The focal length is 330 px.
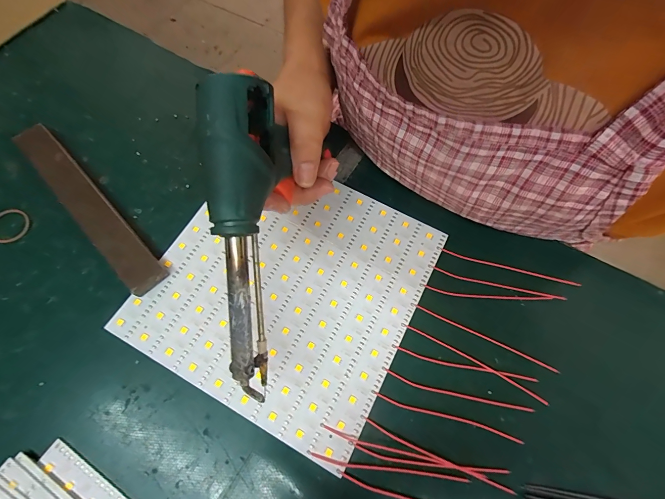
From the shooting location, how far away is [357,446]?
9.50 inches

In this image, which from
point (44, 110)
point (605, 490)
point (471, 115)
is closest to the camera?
point (471, 115)

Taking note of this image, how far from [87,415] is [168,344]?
0.069 m

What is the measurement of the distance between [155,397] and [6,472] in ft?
0.309

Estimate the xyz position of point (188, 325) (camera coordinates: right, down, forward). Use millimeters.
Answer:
(-117, 62, 265)

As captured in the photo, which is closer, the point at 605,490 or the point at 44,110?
the point at 605,490

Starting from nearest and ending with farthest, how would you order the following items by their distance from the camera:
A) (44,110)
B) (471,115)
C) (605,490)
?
(471,115) < (605,490) < (44,110)

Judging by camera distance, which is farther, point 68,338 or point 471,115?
point 68,338

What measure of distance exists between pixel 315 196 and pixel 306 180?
0.085ft

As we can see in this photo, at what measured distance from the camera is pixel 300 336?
0.881ft

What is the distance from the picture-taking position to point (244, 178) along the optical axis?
17.7 cm

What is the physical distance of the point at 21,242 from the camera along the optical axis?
282mm

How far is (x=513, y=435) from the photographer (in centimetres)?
25.2

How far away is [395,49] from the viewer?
216mm

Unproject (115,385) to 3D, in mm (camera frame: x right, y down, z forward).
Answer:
(-163, 102, 244)

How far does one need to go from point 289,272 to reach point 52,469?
0.211 metres

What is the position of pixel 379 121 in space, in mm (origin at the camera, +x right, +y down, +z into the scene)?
(34, -93, 239)

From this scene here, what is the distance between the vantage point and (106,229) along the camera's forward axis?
0.916 ft

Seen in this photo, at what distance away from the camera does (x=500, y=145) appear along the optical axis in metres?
0.204

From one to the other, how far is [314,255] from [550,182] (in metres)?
0.182

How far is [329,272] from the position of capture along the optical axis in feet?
0.951

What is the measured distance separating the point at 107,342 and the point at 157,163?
172 millimetres
